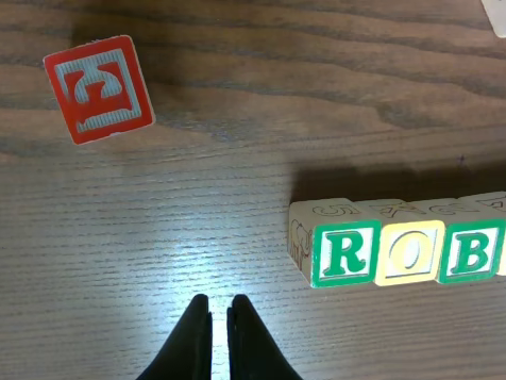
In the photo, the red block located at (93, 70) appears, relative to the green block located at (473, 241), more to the left.
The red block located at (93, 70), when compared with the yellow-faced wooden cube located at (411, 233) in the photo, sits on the left.
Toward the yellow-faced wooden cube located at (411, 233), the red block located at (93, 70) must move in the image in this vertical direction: down.
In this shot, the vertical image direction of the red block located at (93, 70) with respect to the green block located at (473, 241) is up.
